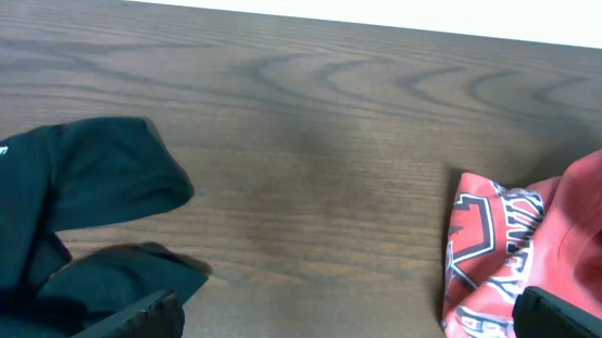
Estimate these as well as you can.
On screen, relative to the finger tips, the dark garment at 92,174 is higher.
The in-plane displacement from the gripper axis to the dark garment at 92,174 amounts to 23.8 centimetres left and 6.4 centimetres down.
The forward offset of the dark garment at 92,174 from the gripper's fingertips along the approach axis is 22.1 centimetres.
